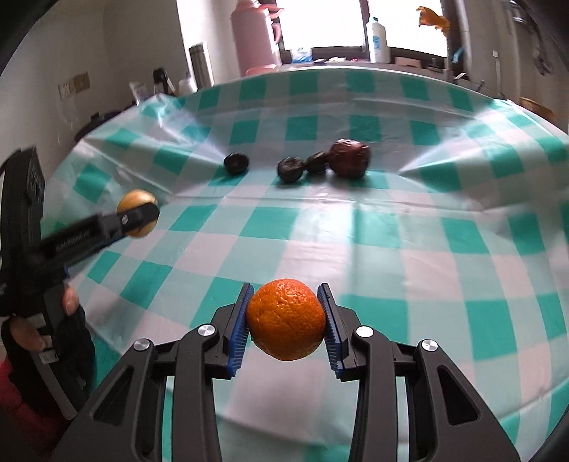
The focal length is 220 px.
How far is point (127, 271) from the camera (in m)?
0.216
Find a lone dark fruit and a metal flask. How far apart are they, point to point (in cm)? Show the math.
Lone dark fruit: pixel (236, 164), depth ≈ 35.3 cm
Metal flask: pixel (200, 64), depth ≈ 52.1 cm
Gap across the image ≈ 49.3 cm
Depth gap = 52.1 − 35.3 = 16.8 cm
Total distance = √(gap across the image² + depth gap²) = √(49.3² + 16.8²) = 52.1 cm
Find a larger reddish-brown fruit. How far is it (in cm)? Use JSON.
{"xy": [350, 157], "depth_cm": 27.3}
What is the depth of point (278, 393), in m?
0.113
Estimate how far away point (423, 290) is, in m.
0.153
